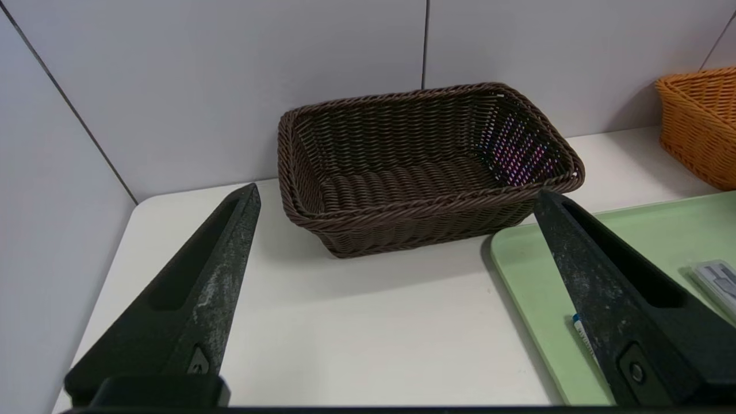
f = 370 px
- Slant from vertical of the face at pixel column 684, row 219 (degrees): 89 deg
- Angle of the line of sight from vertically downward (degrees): 46 deg
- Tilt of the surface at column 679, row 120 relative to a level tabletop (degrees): 68 deg
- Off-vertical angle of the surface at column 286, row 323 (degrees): 90 deg
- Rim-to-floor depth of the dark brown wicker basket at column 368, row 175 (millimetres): 95 millimeters
